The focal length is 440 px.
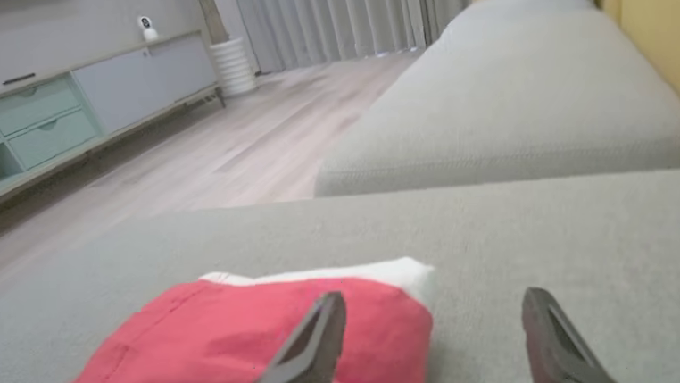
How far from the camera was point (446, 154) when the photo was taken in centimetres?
60.8

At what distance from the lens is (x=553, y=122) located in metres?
0.57

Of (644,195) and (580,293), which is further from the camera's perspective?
(644,195)

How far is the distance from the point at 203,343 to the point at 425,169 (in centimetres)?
45.9

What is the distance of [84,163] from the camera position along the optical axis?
283.0cm

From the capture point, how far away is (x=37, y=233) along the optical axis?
1.96m

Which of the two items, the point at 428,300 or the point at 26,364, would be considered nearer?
the point at 428,300

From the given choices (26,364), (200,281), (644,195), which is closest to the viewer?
(200,281)

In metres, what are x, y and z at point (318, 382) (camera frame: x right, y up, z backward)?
(-0.005, -0.037, -0.084)

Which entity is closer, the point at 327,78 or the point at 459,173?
the point at 459,173

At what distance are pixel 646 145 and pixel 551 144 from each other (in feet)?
0.37

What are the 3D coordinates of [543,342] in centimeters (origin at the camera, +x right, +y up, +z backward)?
(4.1, -3.0, -8.0)

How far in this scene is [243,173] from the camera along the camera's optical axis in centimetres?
192.0

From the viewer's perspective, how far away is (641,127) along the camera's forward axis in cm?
51.9

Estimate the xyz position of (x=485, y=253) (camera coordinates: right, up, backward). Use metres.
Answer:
(0.100, -0.041, -0.293)

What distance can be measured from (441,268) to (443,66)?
767 millimetres

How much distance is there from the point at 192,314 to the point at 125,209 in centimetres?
186.1

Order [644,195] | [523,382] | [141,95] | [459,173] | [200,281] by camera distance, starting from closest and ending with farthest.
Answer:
1. [523,382]
2. [200,281]
3. [644,195]
4. [459,173]
5. [141,95]

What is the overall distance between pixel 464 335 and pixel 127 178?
7.724 ft

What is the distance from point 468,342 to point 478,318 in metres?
0.02

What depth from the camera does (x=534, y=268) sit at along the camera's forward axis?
10.26 inches

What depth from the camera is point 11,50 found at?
8.269ft

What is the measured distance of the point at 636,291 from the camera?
0.21 meters
